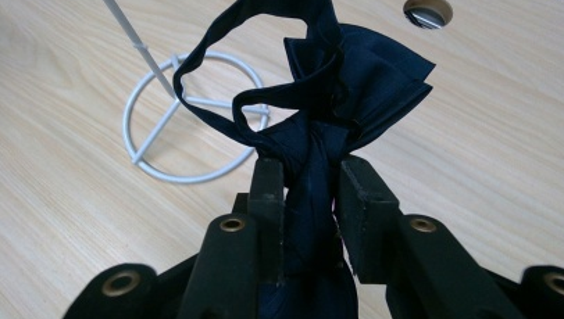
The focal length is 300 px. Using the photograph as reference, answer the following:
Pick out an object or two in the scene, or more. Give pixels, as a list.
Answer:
- dark navy bow tie [336,82]

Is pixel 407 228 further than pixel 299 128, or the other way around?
pixel 299 128

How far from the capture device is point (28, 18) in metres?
0.34

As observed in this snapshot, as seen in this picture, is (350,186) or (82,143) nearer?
(350,186)

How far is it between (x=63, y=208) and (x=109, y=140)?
0.07 metres

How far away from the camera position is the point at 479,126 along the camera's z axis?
25.9 cm

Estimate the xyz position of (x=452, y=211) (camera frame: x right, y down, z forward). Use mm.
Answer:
(134, 41, 237)

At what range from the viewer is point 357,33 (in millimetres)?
121

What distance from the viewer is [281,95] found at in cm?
11.4

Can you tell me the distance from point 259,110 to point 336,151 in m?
0.17

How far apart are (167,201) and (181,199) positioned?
12 mm

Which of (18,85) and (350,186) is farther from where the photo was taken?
(18,85)

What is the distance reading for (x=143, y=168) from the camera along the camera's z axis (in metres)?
0.26

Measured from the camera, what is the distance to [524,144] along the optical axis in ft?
0.82

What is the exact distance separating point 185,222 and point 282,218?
0.626 feet

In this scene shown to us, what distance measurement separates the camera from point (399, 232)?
7.0 cm

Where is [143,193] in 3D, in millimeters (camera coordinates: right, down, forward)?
(-118, 29, 257)

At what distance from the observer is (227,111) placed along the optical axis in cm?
28.0
